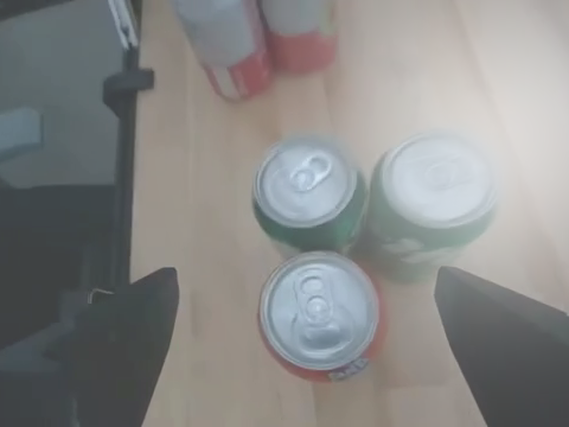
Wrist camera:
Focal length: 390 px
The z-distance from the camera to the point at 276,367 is 29.7cm.
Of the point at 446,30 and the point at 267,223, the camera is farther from the point at 446,30.
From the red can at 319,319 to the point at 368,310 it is 2.4cm.
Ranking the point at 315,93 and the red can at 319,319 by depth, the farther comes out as the point at 315,93.
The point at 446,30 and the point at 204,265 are 32.0cm apart.
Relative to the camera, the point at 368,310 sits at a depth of 18.6cm.
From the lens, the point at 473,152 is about 20.1cm away.
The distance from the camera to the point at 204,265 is 33.7cm.
